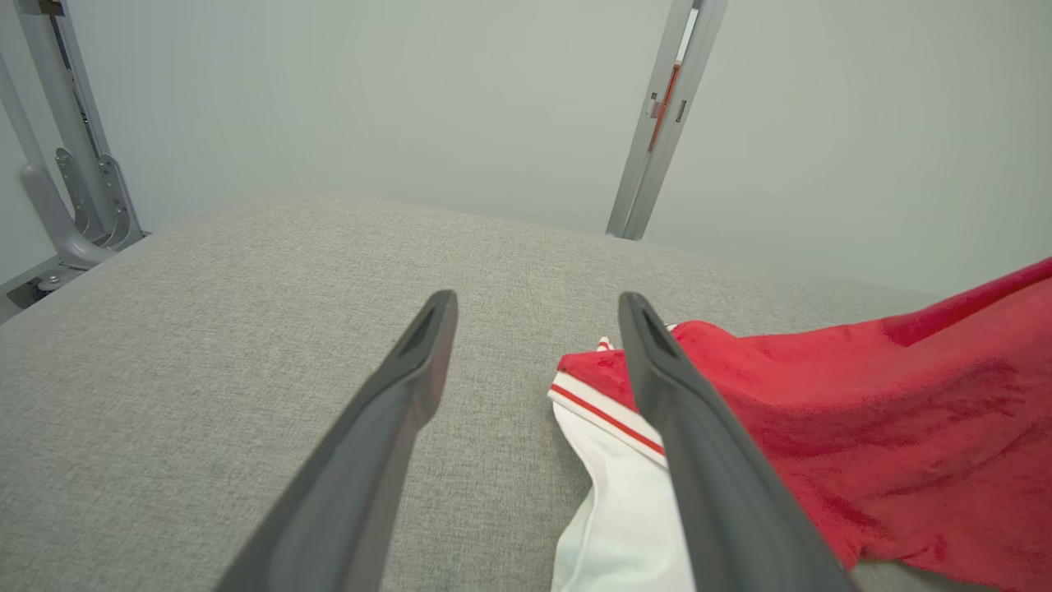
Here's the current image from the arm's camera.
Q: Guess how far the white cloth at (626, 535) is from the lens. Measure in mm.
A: About 178 mm.
